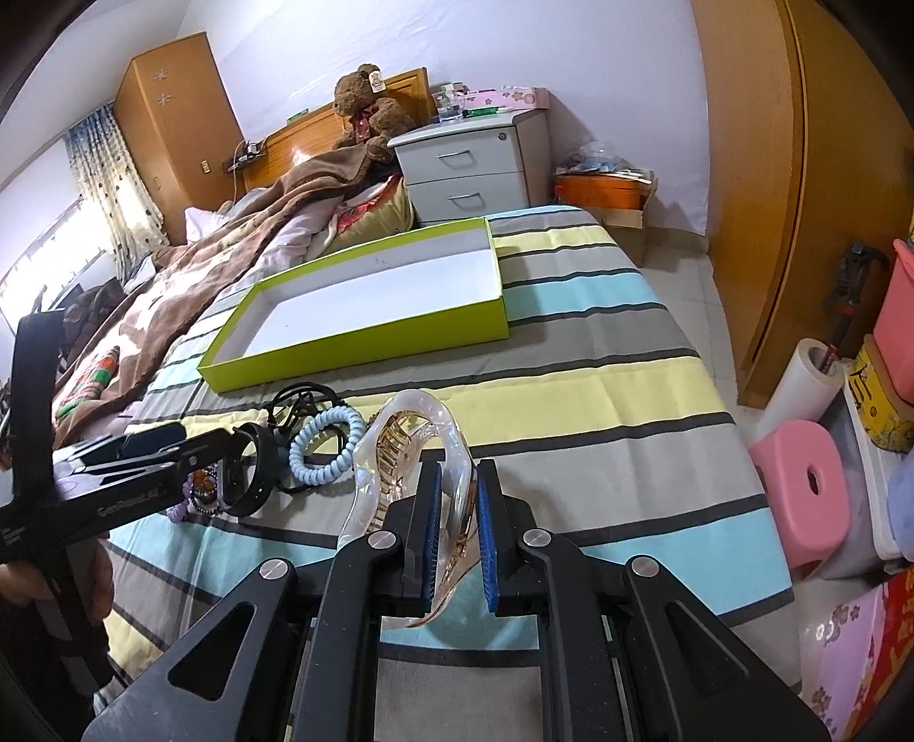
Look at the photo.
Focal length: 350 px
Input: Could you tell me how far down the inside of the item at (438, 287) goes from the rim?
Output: About 3.0 cm
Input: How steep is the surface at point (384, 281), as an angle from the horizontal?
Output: About 2 deg
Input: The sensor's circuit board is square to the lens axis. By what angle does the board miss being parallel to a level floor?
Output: About 47 deg
